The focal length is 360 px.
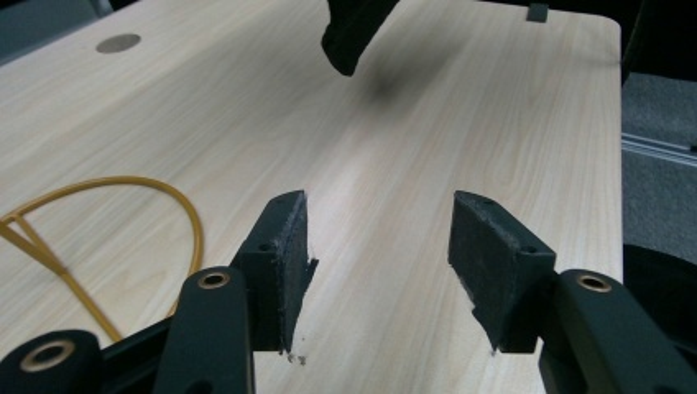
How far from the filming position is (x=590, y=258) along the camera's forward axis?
0.663 ft

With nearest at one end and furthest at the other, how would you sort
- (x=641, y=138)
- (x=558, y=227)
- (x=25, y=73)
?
1. (x=558, y=227)
2. (x=25, y=73)
3. (x=641, y=138)

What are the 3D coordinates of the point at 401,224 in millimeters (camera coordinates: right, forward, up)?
(33, 224, -17)

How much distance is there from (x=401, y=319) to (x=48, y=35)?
5.932ft

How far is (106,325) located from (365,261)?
0.142 meters

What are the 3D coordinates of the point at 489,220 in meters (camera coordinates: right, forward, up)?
(0.033, 0.085, -0.006)

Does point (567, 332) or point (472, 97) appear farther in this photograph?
point (472, 97)

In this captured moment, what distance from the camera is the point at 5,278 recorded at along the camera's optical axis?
209mm

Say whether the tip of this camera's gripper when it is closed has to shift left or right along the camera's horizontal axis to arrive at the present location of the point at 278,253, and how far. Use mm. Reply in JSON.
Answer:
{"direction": "left", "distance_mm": 24}

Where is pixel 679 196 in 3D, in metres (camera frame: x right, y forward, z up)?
(1.037, 1.110, 0.004)

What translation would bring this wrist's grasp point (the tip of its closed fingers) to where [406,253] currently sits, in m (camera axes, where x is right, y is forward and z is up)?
(0.024, 0.096, -0.026)

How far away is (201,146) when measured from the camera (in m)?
0.281

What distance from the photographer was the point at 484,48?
0.366 metres

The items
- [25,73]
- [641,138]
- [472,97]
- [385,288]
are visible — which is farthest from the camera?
[641,138]

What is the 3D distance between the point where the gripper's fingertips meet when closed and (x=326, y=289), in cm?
9.7

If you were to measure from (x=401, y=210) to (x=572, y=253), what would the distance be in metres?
0.101

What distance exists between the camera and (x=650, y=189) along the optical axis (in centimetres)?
113.4

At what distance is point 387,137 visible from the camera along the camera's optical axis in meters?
0.280

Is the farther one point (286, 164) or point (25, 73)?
point (25, 73)

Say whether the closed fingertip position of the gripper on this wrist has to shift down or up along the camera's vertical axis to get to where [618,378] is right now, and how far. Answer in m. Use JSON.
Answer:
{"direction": "down", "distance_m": 0.017}

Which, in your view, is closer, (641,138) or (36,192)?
(36,192)

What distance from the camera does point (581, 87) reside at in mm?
314

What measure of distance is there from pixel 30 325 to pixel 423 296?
0.691ft

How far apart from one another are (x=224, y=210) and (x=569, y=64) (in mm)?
341

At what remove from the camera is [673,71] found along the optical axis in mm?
1235

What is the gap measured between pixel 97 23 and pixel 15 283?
1.274 ft

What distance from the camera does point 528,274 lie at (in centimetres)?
7.3
